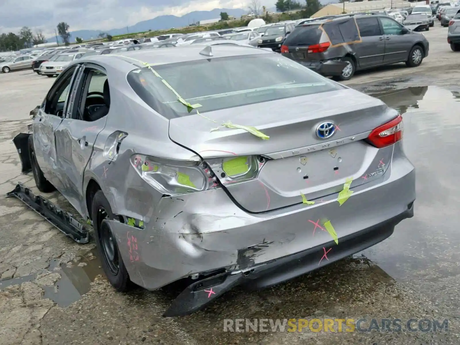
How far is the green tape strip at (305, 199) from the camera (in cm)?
286.3
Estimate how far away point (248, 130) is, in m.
2.75
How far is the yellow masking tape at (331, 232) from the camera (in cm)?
292.8
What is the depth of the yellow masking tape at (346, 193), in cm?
298.0
